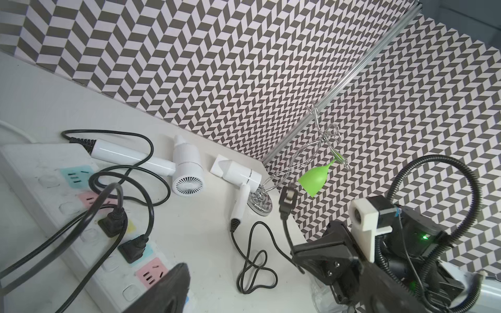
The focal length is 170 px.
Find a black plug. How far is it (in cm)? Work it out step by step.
Location: (131, 249)
Edges: (123, 256), (147, 241)
Size in the image = sqrt((147 - 123)**2 + (256 - 241)**2) = 28 px
True size ~ 3.6 cm
Distance from the camera = focal length * true size / size in the image = 170 * 3.6 / 28 = 21.9 cm
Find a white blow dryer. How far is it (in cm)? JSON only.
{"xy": [244, 177], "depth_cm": 57.5}
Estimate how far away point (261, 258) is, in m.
0.48
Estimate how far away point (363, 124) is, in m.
0.81
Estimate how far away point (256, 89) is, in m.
0.68
